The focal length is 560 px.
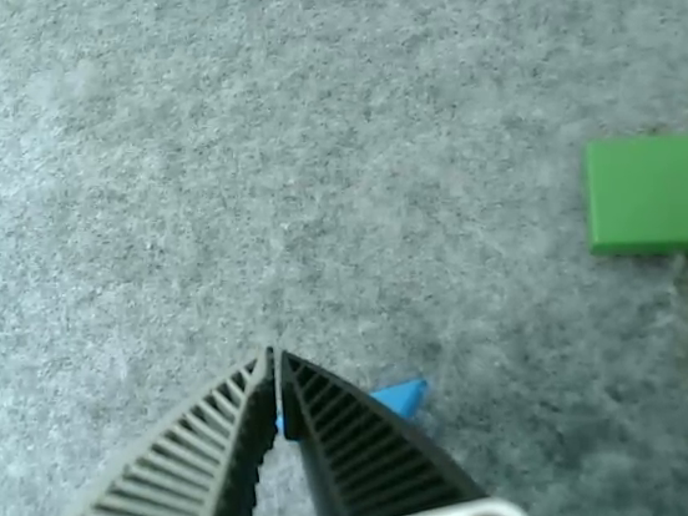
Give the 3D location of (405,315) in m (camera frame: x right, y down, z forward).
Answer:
(0.020, 0.019, 0.179)

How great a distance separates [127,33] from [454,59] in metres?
0.15

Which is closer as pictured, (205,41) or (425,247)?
(425,247)

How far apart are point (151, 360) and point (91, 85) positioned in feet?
0.44

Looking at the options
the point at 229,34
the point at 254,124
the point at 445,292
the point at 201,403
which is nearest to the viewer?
the point at 201,403

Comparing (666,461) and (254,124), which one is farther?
(254,124)

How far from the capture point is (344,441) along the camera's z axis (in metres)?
0.10

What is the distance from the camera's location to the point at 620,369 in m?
0.16

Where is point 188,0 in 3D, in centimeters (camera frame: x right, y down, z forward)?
(-6.9, -11.5, 25.5)

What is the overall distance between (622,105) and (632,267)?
0.06 m

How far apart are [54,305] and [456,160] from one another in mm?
159

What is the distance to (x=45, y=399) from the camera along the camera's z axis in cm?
19.9

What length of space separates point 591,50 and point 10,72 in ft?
0.83

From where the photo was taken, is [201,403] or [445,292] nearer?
[201,403]

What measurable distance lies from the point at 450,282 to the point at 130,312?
0.12 m

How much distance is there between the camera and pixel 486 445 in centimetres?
15.9

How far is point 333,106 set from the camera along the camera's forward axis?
216 mm

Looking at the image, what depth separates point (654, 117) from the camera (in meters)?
0.18

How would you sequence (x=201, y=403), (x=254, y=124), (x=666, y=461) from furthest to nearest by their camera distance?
1. (x=254, y=124)
2. (x=666, y=461)
3. (x=201, y=403)

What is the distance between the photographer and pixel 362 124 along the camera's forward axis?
21.0 cm

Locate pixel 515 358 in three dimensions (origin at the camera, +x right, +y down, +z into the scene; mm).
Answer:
(50, 30, 166)

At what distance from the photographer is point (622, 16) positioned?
7.81 inches

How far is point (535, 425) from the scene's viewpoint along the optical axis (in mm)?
158
